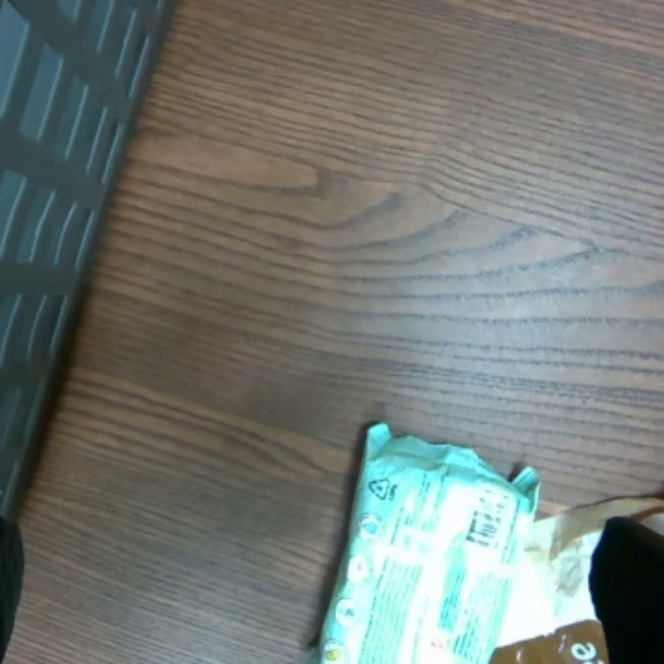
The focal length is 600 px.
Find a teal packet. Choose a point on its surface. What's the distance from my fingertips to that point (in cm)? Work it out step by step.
Where the fingertips would meet: at (291, 545), depth: about 9.5 cm
Teal packet: at (439, 513), depth: about 25.7 cm
Ahead = object depth - fingertip depth = 25.7 - 9.5 = 16.2 cm
Right of the fingertips: about 6.2 cm
Down from the fingertips: about 4.4 cm
Distance = sqrt(ahead^2 + right^2 + down^2) = sqrt(16.2^2 + 6.2^2 + 4.4^2) = 17.9 cm
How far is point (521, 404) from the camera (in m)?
0.28
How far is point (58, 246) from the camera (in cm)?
24.3
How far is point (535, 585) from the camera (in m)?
0.26
